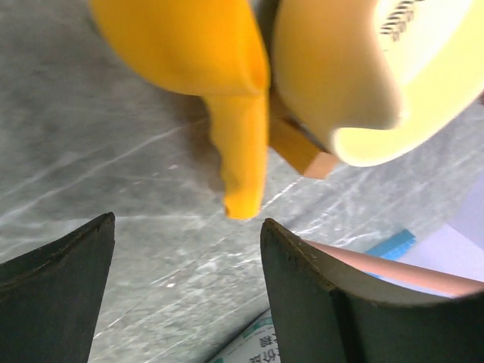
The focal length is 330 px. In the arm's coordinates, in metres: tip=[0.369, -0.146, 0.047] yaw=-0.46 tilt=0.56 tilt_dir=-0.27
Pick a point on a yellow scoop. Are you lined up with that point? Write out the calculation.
Yellow scoop: pixel (384, 63)
Spot straight below the gripper: (151, 173)
Offset right in the picture ≈ 0.050 m
Offset up in the picture ≈ 0.076 m
Picture right, in the arm's axes = (cos(yaw), sin(yaw)) = (cos(-0.46), sin(-0.46)) = (0.896, -0.444)
Picture up, in the arm's axes = (-sin(yaw), cos(yaw)) = (0.444, 0.896)
Move = offset right · picture right + offset up · picture up = 0.050 · (0.896, -0.444) + 0.076 · (0.444, 0.896) = (0.079, 0.046) m
New position = tip + move = (0.369, -0.146) + (0.079, 0.046) = (0.448, -0.100) m
Length of the move = √(0.079² + 0.046²) = 0.091 m
Lined up (within 0.02 m)? 0.091 ≥ 0.02, so no
